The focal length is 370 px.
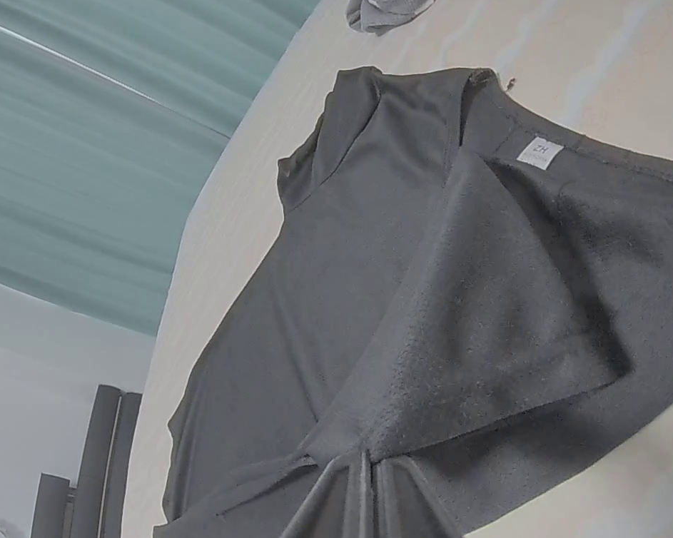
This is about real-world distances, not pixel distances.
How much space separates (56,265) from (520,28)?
2713 millimetres

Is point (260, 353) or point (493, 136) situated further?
point (260, 353)

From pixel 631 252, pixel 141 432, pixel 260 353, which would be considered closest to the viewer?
pixel 631 252

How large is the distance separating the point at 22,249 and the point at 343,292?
262.1 cm

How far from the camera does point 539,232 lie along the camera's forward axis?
0.135 meters

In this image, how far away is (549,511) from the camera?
4.12 inches

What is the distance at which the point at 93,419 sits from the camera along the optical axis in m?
1.943

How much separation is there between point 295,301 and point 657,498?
0.288 metres

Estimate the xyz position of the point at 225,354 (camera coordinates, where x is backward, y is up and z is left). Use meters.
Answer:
(-0.439, -0.104, 0.135)

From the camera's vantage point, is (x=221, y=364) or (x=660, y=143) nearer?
(x=660, y=143)

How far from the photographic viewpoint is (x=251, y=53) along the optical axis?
1.463 m

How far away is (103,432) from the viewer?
192.5cm

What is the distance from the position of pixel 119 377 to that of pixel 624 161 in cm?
278.7

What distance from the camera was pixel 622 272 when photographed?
11.1cm

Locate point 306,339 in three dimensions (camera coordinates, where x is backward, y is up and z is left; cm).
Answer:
(-28.8, -5.5, 2.4)

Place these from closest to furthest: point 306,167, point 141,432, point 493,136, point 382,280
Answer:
point 493,136 < point 382,280 < point 306,167 < point 141,432

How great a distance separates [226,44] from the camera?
1423 mm

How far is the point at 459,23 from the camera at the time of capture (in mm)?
274

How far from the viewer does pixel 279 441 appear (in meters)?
0.268

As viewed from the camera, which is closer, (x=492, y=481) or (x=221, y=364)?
(x=492, y=481)

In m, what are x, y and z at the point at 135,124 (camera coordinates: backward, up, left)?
(-1.609, 0.692, 0.981)

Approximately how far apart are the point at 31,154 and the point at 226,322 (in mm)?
1985

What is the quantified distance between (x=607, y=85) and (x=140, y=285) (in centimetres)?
263.7
